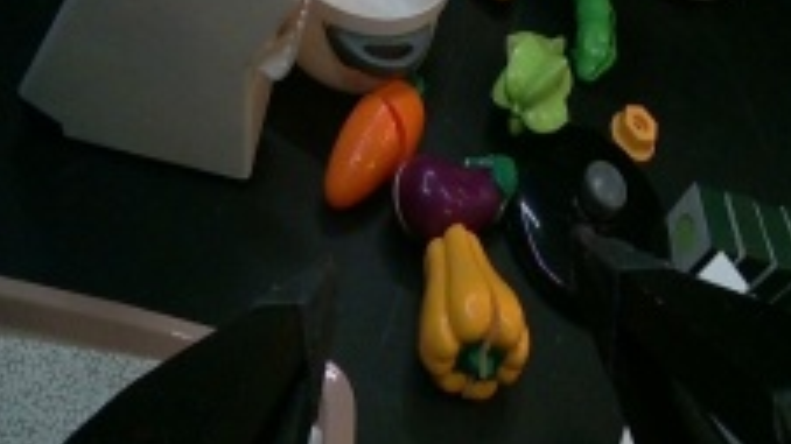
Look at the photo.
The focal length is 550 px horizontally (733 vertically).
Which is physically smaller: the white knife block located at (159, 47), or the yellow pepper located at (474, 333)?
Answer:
yellow pepper
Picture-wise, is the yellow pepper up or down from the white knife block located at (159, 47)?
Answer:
down
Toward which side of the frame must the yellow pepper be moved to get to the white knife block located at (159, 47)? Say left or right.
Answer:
left
